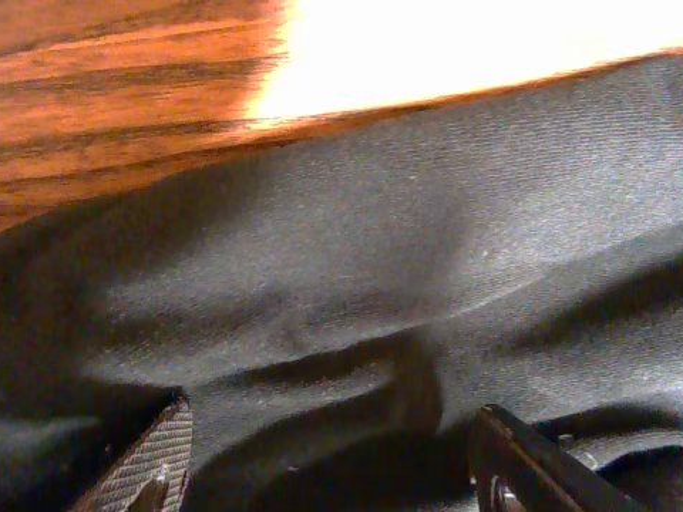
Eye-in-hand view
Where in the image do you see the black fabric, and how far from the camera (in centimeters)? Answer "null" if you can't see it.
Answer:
[447, 242], 9.8 centimetres
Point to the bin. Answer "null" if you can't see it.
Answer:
null
